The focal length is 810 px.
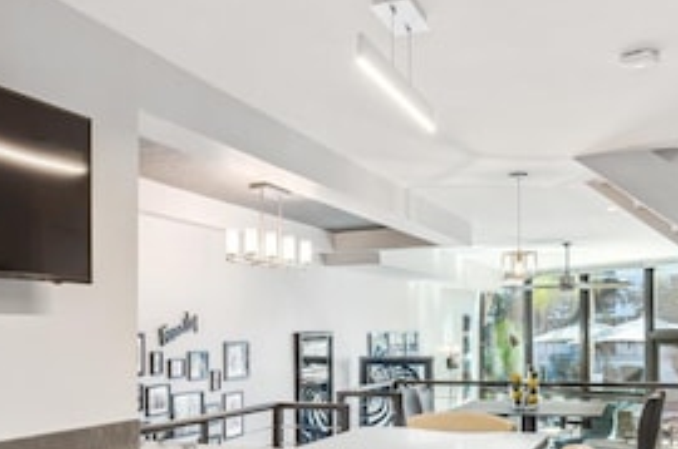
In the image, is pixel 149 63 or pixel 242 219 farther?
pixel 242 219

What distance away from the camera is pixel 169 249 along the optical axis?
18.3ft

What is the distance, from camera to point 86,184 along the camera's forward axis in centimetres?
274

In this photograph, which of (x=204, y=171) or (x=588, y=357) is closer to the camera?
(x=204, y=171)

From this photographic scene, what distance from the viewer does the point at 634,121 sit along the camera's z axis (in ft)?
14.9

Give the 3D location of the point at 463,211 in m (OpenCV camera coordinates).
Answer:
(1.16, -0.09, 7.75)

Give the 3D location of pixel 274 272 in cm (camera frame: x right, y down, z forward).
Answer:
(-56, 44, 709)

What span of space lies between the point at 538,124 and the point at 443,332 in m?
8.09

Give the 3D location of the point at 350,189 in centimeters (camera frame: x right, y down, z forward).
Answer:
(7, -20, 534)

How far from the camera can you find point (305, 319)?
7619mm

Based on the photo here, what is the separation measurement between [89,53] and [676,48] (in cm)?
230

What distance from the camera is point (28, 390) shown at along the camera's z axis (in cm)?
251

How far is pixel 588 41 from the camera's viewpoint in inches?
132

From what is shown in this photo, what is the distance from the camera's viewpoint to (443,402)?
36.5 feet

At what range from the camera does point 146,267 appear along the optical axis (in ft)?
17.5

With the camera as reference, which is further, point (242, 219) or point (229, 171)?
point (242, 219)

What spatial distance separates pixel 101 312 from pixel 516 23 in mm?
1840

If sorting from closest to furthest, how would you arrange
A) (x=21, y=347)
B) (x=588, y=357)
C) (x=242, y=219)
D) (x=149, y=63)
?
(x=21, y=347), (x=149, y=63), (x=242, y=219), (x=588, y=357)

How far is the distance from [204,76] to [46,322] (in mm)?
1423

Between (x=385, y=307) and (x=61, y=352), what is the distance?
7427 millimetres

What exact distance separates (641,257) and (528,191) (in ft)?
16.9

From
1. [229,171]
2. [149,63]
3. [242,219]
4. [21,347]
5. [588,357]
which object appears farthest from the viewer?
[588,357]

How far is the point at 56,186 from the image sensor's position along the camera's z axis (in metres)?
2.61
